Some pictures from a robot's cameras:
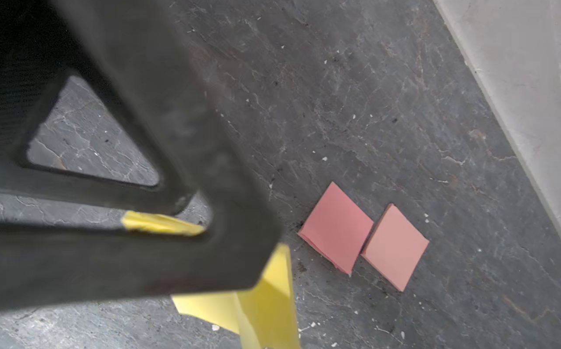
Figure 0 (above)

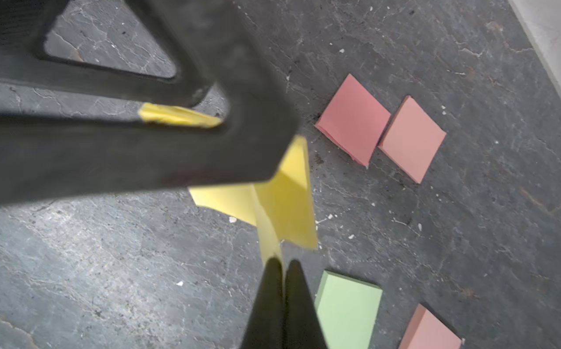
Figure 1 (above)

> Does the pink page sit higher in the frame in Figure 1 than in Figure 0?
Yes.
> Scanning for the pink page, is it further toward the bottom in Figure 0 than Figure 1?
Yes.
